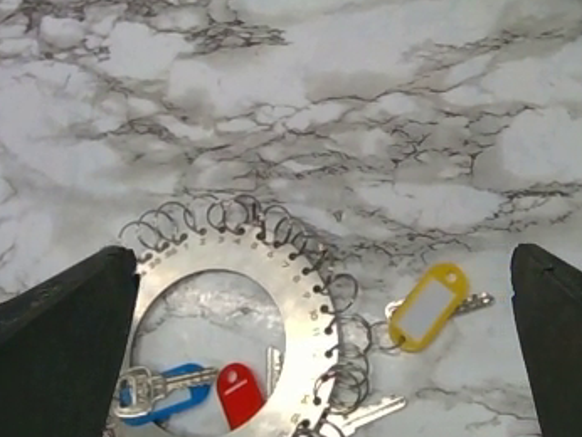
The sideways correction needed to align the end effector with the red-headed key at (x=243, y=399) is 4.5 cm left.
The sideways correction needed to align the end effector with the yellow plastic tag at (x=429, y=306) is 4.8 cm right.
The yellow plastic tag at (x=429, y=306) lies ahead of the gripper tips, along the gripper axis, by 8.0 cm.
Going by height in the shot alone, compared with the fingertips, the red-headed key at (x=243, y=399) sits lower.
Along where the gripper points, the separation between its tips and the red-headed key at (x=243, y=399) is 4.7 cm.
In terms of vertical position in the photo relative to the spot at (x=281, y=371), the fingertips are further up.
